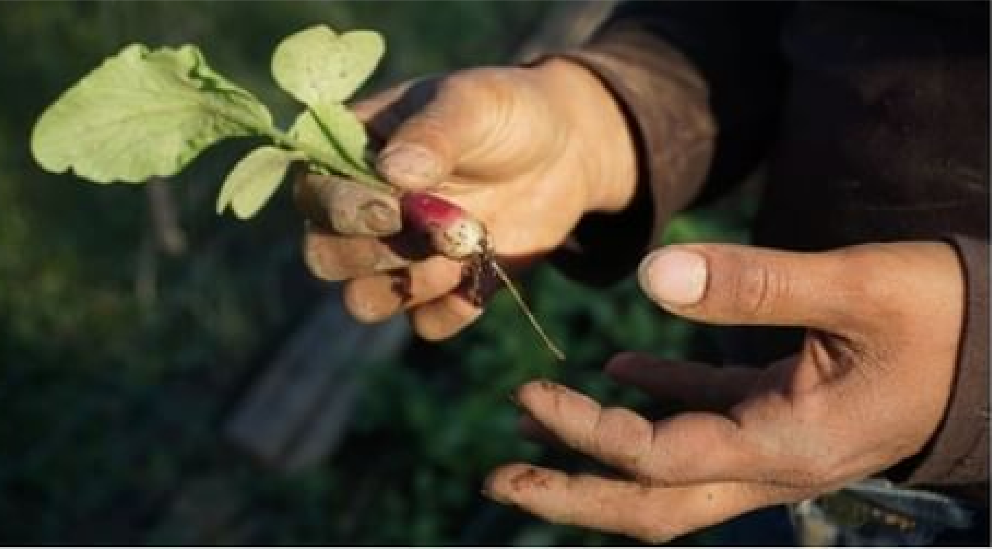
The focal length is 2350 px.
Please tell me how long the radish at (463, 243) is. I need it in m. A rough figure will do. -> 0.07 m
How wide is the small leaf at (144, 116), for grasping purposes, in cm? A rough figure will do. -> 4 cm
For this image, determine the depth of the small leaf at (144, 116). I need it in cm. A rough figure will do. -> 72 cm
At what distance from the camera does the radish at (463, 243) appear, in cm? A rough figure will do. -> 73 cm
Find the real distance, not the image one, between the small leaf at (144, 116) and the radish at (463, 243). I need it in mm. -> 105 mm
